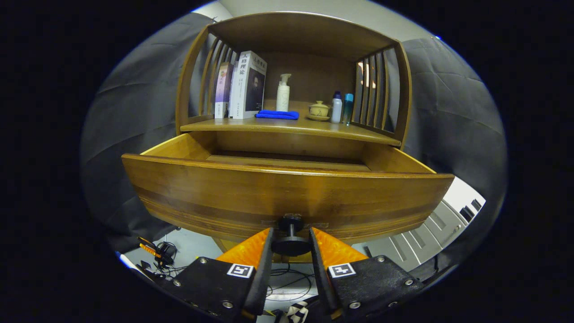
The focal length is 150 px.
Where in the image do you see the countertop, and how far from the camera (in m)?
(291, 127), 0.274 m

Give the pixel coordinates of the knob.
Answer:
(290, 235)

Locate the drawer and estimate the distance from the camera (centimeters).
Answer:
(287, 197), 13.6 centimeters

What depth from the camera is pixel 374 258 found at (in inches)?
2.39

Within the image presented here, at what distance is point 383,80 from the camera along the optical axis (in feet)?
0.99

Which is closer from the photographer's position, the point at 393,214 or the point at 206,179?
the point at 206,179

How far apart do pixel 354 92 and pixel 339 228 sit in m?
0.64

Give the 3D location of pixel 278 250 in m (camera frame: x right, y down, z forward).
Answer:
(-0.011, 0.083, 0.109)

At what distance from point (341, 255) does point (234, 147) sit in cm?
46.2

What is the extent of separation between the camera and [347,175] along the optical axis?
12.9cm

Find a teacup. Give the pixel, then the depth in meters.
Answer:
(319, 110), 0.466 meters

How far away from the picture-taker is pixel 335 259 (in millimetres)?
77

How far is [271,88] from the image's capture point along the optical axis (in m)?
0.53

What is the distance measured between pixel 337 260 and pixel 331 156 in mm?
429

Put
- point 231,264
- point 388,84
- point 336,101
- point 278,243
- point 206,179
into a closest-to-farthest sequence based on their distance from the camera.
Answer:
1. point 231,264
2. point 278,243
3. point 206,179
4. point 388,84
5. point 336,101

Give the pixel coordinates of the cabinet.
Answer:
(293, 38)

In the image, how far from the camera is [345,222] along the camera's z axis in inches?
5.99

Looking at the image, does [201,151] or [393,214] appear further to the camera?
[201,151]

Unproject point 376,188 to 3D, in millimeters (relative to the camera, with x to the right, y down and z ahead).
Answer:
(90, 26, 135)

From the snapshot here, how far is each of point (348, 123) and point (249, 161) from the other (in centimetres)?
40.4

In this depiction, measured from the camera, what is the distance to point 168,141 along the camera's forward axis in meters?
0.21

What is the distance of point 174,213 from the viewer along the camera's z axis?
149mm

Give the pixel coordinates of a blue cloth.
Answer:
(277,114)
